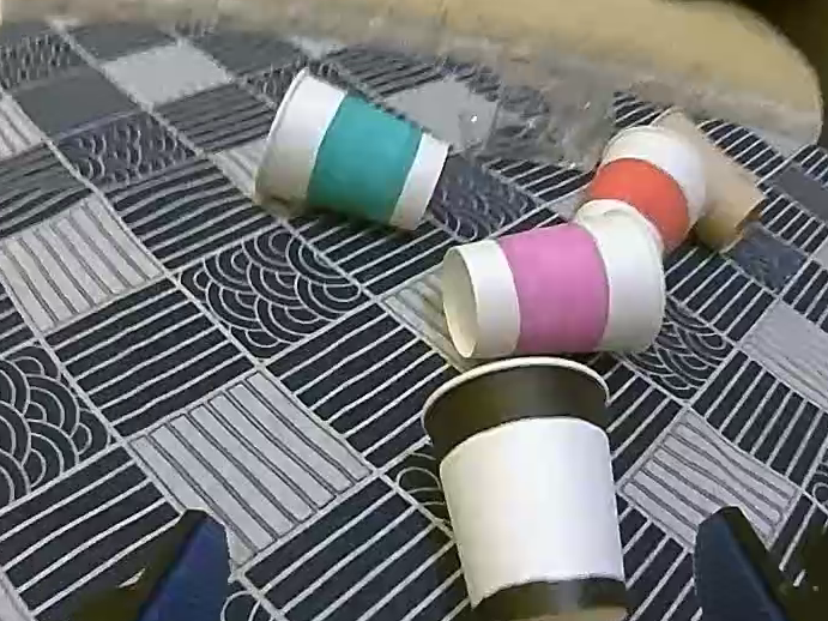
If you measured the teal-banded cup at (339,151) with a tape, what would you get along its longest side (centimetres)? Approx. 9.2 centimetres
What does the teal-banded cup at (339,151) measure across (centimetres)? Approx. 6.0 centimetres
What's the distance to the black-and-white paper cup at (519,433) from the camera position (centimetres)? Approx. 25.8 centimetres
